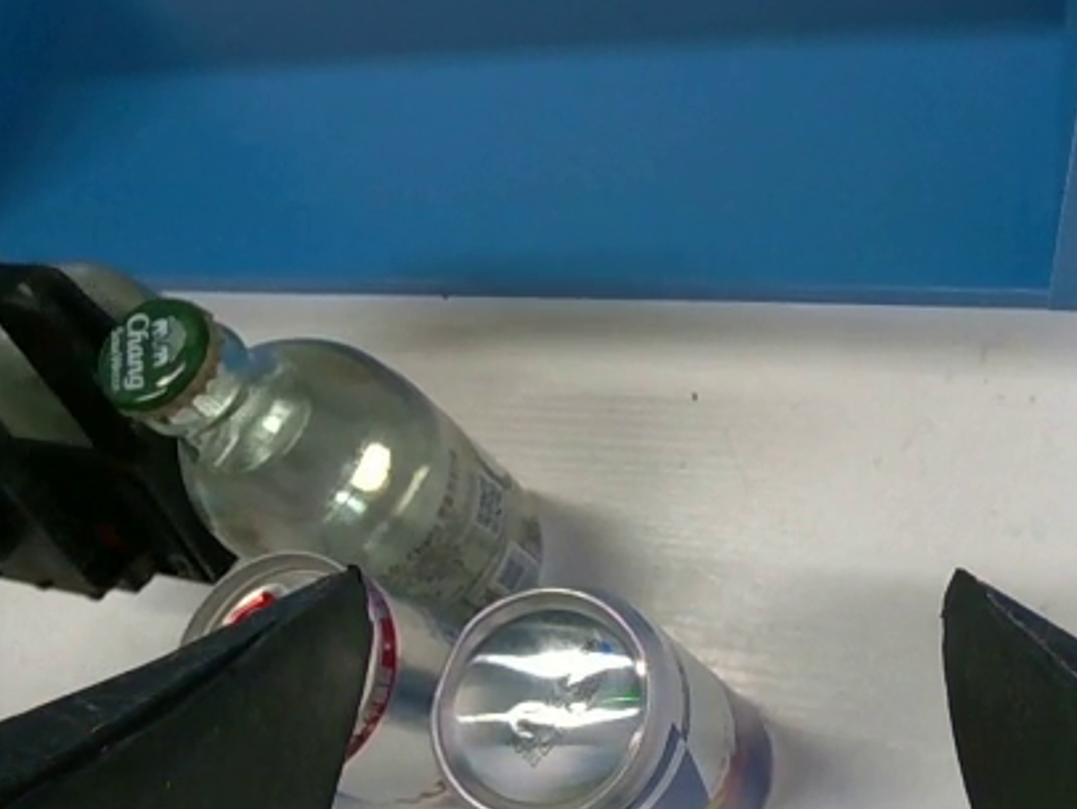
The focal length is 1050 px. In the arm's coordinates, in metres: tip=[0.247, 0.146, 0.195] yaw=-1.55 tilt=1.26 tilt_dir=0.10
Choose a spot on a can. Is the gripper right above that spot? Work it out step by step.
Can: at (579, 730)
Going straight down, the gripper lands at: (836, 757)
Gap right in the image ≈ -0.030 m
Gap up in the image ≈ -0.009 m, ignoring height (the point only appears above the landing spot because of the viewpoint)
Image right, in the arm's axes = (cos(yaw), sin(yaw)) = (cos(-1.55), sin(-1.55)) = (0.021, -1.000)
Image up, in the arm's axes = (-sin(yaw), cos(yaw)) = (1.000, 0.021)
Move = gap right × image right + gap up × image up = -0.030 × (0.021, -1.000) + (-0.009) × (1.000, 0.021) = (-0.010, 0.030) m
Target = tip + move = (0.247, 0.146) + (-0.010, 0.030) = (0.237, 0.176) m
Length of the move = √((-0.010)² + 0.030²) = 0.032 m
Lined up (within 0.02 m)? 0.032 ≥ 0.02, so no
